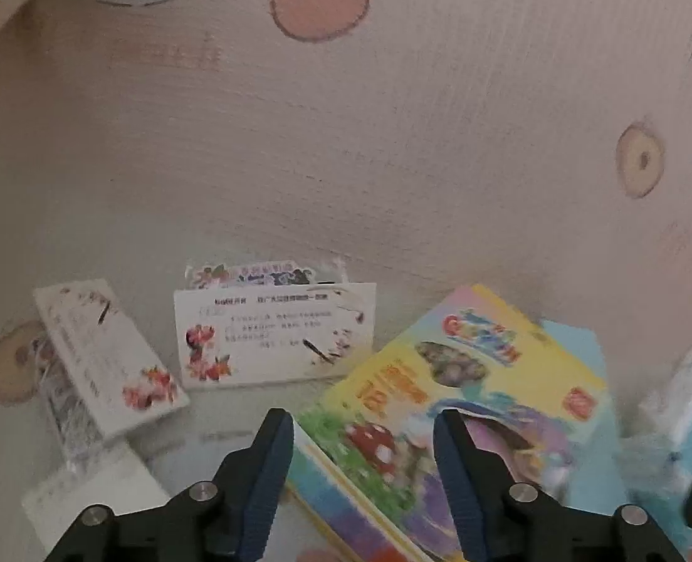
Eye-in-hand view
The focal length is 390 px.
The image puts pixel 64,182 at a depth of 11.5 in.
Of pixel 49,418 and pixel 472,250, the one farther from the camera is pixel 472,250.
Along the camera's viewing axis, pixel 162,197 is 12.2 in out.
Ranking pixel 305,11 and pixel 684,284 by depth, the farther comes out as pixel 684,284.
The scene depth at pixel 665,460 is 8.5 in.
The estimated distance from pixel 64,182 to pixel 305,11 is 10.5 in.
